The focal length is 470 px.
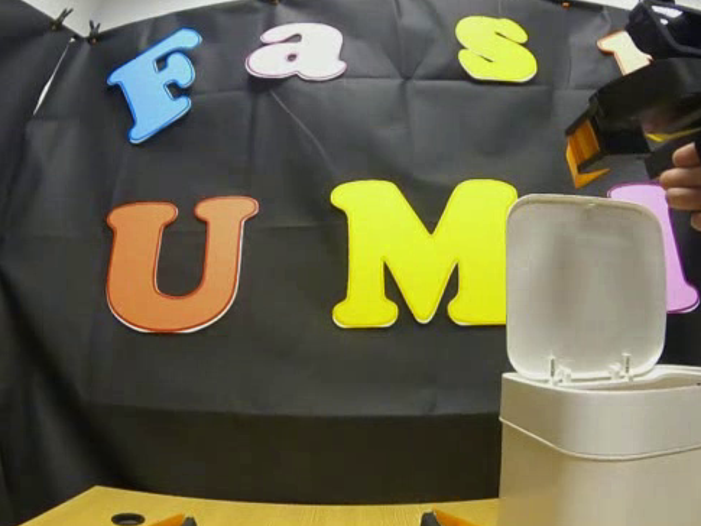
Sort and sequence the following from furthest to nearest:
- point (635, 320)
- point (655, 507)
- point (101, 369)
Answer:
point (101, 369)
point (635, 320)
point (655, 507)

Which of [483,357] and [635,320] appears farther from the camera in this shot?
[483,357]

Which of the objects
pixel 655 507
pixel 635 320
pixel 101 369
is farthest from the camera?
pixel 101 369

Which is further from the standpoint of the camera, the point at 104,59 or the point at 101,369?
the point at 104,59

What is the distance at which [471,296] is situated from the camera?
2.433 feet

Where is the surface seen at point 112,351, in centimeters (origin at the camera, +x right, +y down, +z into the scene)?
(-40.7, 16.1, 69.9)

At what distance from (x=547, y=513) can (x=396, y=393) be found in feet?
1.456

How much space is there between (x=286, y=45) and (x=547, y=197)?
2.551 ft

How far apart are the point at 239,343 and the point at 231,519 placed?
31.7 cm

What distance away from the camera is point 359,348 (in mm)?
714

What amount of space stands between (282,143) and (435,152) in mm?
289

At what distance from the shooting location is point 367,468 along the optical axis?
63.9 cm

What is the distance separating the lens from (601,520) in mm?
199

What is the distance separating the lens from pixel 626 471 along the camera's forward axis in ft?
0.646

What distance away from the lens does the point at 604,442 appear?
0.206 meters

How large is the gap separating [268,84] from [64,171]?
46.8cm

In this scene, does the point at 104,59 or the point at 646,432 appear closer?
the point at 646,432

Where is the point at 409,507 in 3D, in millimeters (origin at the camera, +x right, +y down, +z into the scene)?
(97, 409, 595)

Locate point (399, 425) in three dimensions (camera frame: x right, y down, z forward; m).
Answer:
(0.078, 0.276, 0.654)

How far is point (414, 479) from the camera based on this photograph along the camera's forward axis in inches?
24.88

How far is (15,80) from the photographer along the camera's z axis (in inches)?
30.73

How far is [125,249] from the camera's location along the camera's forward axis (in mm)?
770

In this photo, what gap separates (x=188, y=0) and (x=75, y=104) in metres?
0.441
